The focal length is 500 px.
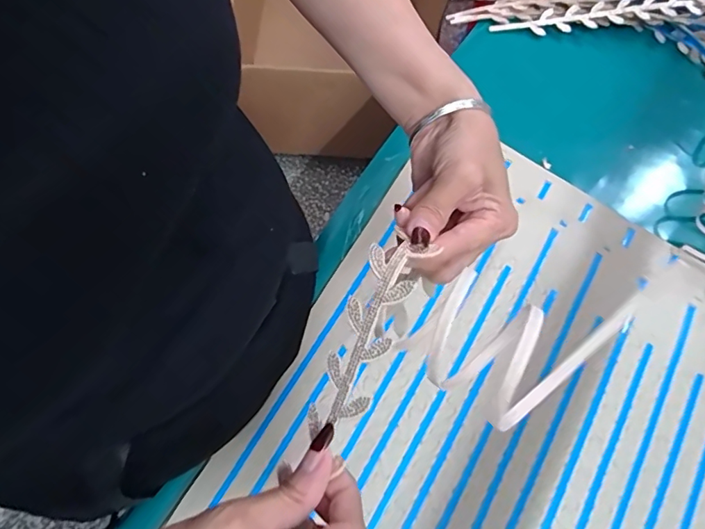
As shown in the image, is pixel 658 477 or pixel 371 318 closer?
pixel 371 318

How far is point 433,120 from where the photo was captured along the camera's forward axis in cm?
31.5

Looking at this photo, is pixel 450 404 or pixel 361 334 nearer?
pixel 361 334

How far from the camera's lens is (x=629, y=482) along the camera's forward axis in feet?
1.41

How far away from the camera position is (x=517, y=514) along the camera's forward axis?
0.42 meters

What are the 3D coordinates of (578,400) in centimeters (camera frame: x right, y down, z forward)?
(19.4, 11.4, 44.7)

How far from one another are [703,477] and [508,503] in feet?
0.54

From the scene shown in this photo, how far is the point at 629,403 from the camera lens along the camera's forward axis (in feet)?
1.47

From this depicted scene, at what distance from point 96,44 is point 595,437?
0.45 metres

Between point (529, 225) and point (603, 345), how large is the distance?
12.7 cm

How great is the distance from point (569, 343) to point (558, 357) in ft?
0.06

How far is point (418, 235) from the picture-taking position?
272mm

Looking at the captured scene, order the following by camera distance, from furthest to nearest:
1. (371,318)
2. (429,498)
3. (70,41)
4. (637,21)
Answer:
(637,21)
(429,498)
(371,318)
(70,41)

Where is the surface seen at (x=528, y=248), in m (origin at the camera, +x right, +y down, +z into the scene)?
(0.170, -0.018, 0.488)

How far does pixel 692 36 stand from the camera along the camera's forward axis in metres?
0.59

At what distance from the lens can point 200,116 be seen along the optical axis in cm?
20.6

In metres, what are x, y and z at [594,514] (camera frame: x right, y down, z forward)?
(0.191, 0.196, 0.420)

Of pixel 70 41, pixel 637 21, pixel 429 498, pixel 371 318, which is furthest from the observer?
pixel 637 21

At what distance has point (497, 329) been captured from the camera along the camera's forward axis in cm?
46.2

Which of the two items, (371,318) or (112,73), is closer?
(112,73)

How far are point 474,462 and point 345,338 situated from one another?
147 millimetres

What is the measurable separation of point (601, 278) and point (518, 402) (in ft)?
0.48

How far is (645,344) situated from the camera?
46.4cm
